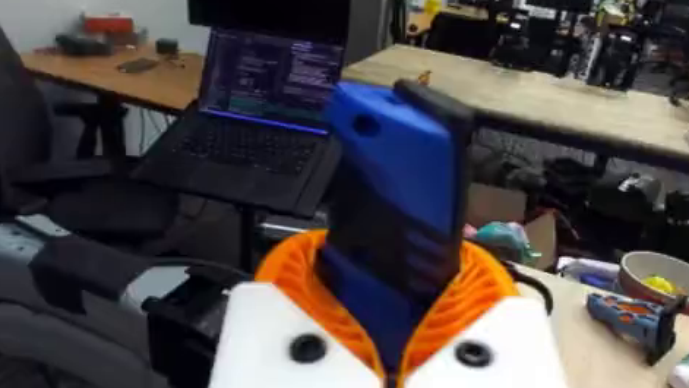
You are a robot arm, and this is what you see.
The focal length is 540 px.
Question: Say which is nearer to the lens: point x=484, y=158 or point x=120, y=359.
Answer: Point x=120, y=359.

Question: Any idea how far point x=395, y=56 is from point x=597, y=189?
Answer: 3.9ft.

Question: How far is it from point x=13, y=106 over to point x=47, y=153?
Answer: 0.6ft.

